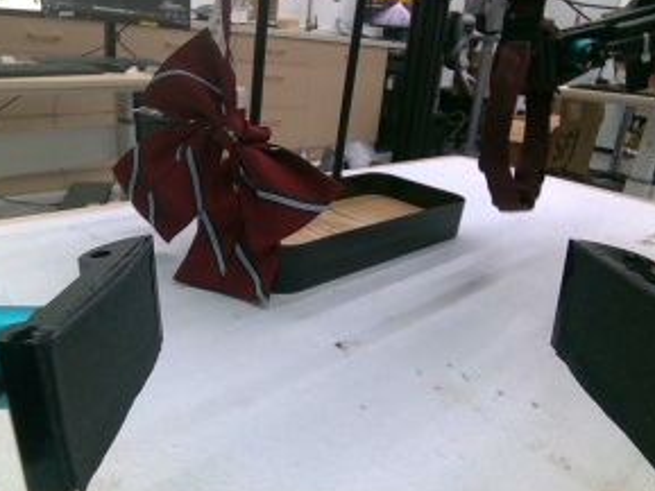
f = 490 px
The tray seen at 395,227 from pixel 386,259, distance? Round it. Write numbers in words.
one inch
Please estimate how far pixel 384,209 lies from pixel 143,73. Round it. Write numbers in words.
fifty-seven inches
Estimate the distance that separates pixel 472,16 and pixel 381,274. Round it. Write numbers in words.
one hundred thirty-six inches
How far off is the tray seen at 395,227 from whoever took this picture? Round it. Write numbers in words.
thirteen inches
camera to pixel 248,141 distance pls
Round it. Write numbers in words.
ten inches
